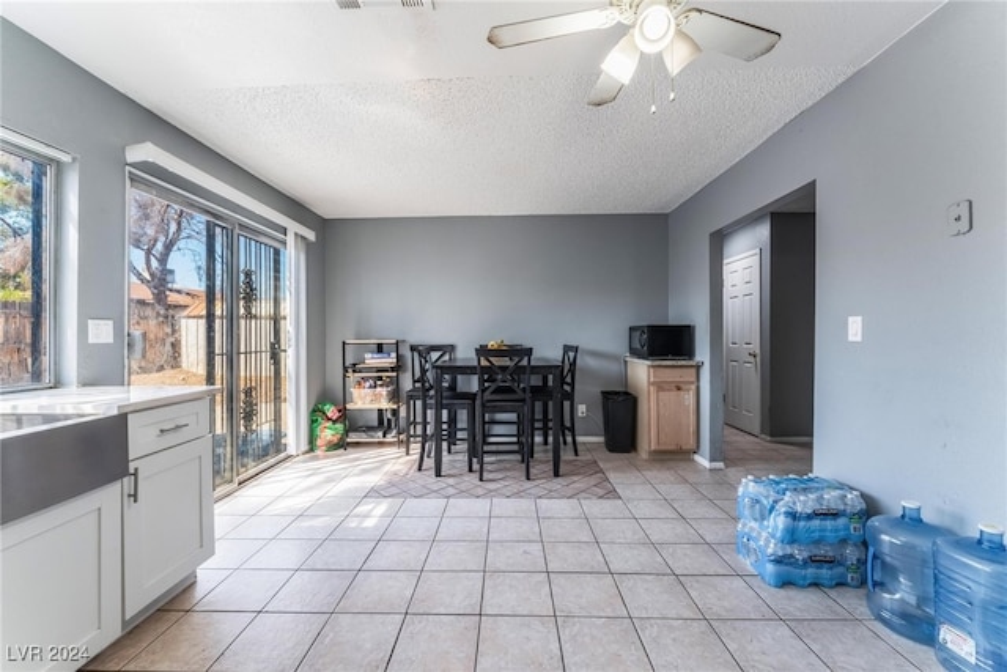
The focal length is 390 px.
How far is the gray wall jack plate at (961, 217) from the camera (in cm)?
140.8
